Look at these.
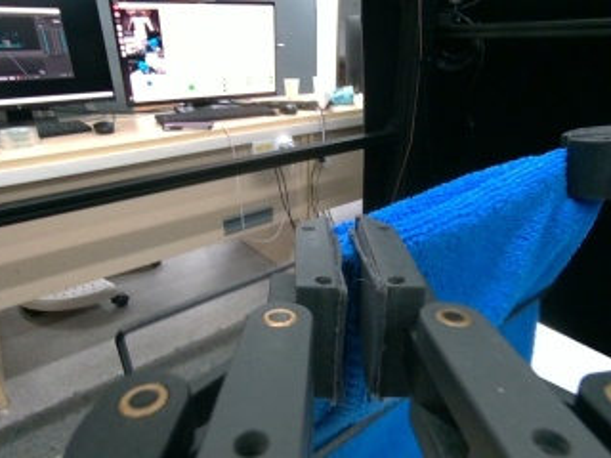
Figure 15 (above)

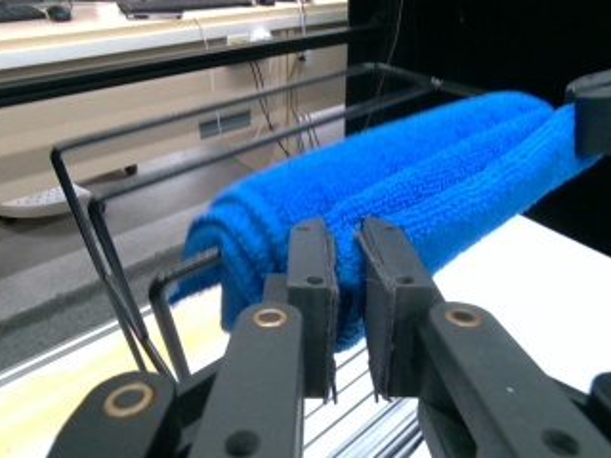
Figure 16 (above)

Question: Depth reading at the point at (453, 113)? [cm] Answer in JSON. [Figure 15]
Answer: {"value_cm": 142.2}

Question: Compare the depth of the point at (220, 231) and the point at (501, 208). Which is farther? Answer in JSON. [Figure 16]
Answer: {"value": "point at (501, 208)"}

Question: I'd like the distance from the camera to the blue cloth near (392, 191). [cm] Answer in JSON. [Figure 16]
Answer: {"value_cm": 11.3}

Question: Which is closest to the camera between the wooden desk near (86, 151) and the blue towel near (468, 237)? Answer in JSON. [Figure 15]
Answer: {"value": "blue towel"}

